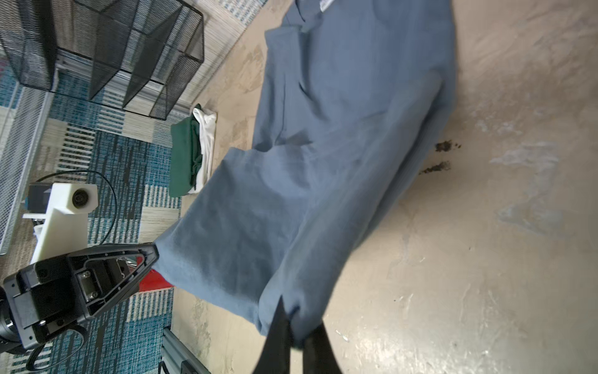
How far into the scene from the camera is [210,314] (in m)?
0.458

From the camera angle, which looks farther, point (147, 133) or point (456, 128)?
point (147, 133)

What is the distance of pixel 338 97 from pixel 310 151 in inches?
2.78

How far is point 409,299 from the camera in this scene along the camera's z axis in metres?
0.183

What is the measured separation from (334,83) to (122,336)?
0.834 meters

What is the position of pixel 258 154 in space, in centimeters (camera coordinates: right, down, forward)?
(-5.4, -4.3, 31.2)

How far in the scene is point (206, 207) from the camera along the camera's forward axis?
0.256 meters

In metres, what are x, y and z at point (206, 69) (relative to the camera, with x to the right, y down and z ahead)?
(-0.283, -0.344, 0.670)

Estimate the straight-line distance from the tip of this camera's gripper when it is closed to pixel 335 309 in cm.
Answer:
16.7

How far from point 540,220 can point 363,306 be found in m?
0.150

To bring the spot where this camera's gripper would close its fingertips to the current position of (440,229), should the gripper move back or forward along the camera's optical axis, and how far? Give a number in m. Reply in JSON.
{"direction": "forward", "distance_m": 0.079}

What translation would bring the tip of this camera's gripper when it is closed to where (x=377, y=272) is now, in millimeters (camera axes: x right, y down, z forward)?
(82, 29, 112)

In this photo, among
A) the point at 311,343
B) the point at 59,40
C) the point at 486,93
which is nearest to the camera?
the point at 311,343

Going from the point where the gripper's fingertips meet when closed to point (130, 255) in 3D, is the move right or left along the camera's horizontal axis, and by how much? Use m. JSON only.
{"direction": "left", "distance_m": 0.182}

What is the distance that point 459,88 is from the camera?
176mm

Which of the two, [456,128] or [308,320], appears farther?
[456,128]

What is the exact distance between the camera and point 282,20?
14.79 inches

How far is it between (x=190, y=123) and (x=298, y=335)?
24.43 inches

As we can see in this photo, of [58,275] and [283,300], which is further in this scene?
[58,275]

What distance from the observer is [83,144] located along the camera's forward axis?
0.628 meters

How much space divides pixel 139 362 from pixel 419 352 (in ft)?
2.644

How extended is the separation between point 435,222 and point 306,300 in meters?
0.147

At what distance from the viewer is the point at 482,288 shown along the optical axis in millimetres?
150

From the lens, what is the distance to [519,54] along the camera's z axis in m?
0.152

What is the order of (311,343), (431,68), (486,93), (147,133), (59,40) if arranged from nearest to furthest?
(311,343) < (486,93) < (431,68) < (59,40) < (147,133)

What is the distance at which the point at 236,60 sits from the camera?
0.530 meters

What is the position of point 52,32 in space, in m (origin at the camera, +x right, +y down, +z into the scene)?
(-0.578, -0.340, 0.498)
